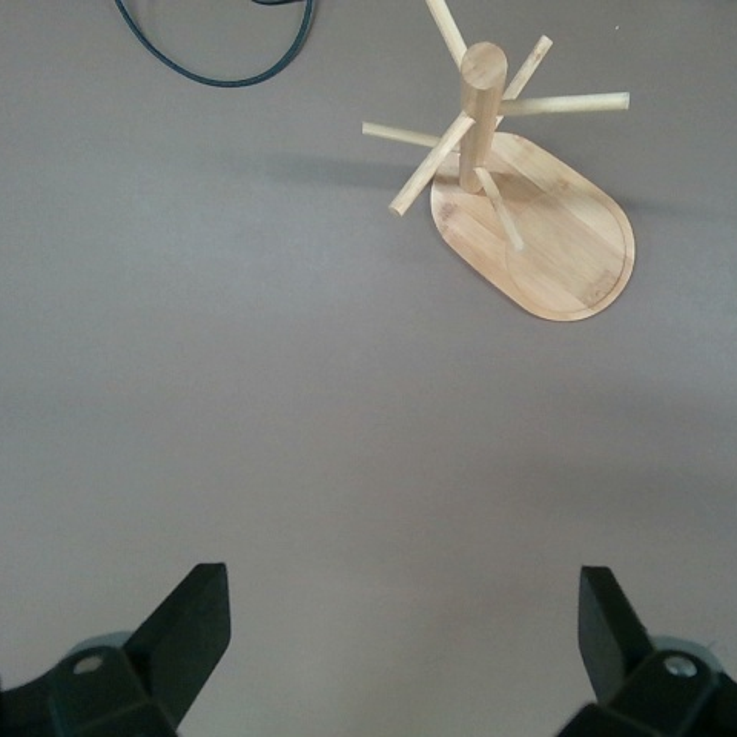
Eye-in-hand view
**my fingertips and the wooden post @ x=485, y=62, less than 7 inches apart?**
No

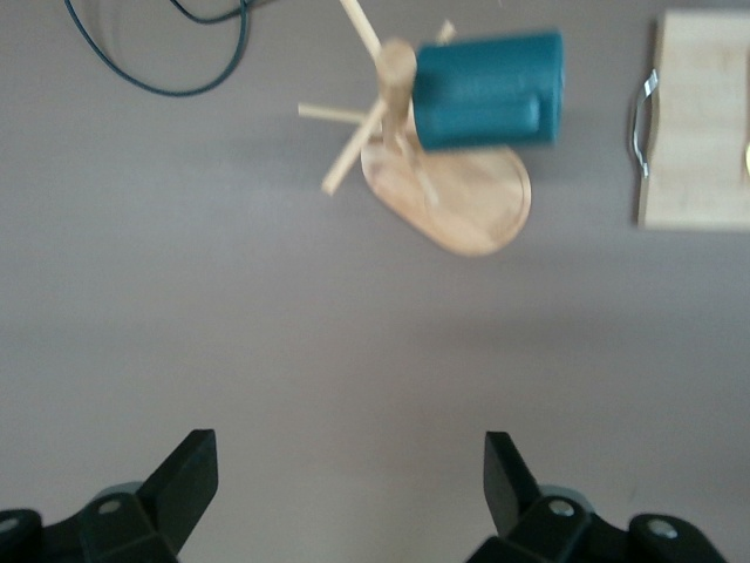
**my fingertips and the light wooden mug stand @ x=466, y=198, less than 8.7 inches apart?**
No

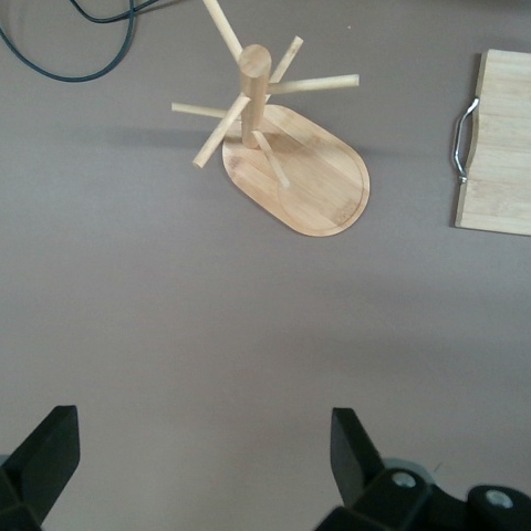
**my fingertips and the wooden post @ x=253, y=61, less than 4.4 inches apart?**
No

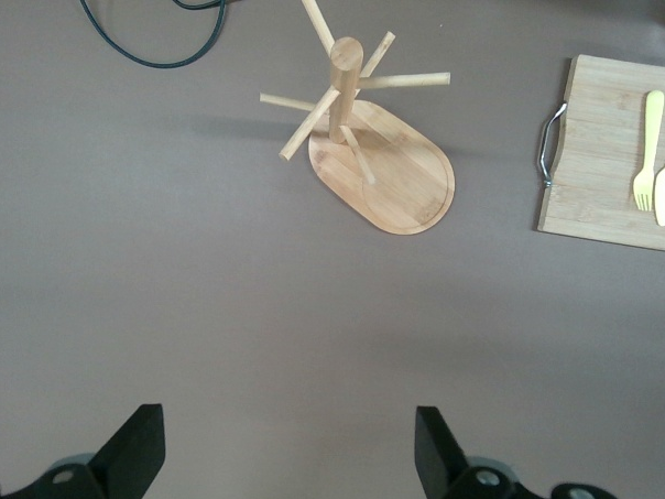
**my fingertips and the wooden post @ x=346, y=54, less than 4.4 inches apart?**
No

